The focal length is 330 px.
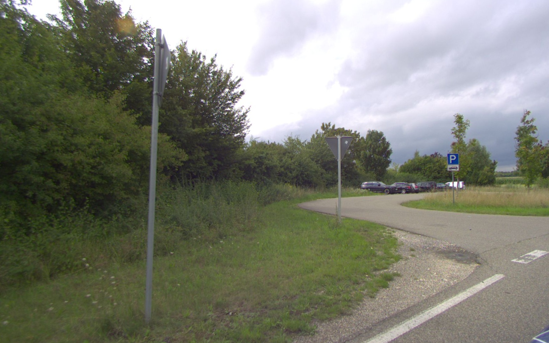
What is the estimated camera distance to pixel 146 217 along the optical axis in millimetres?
7946

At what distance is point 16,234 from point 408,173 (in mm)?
73551

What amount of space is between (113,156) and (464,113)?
21695mm

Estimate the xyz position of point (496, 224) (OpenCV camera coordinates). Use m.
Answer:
(6.85, 1.58, 10.19)

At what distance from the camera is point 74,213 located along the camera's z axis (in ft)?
24.2

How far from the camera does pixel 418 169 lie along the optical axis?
71.6m

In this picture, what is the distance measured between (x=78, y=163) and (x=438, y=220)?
10.8m

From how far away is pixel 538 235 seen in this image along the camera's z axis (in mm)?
8067

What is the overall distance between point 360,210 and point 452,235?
749cm

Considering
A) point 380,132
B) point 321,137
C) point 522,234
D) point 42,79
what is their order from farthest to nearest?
point 380,132 > point 321,137 > point 522,234 > point 42,79

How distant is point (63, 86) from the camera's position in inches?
367

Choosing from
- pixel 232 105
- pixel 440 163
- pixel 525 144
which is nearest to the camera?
pixel 232 105

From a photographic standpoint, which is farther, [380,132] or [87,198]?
[380,132]

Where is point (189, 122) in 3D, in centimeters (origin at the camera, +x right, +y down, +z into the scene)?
(-391, -218, 1541)

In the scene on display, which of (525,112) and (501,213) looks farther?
(525,112)

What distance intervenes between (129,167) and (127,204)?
959 mm

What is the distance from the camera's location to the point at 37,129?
6.15 metres

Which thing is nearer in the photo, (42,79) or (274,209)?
(42,79)

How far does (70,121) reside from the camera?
7217 mm

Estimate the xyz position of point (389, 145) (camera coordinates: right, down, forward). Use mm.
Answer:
(20759, -4562, 59807)

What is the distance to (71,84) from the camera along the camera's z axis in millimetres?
9032

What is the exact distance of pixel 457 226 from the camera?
31.9 ft

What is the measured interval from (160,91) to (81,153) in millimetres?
4040
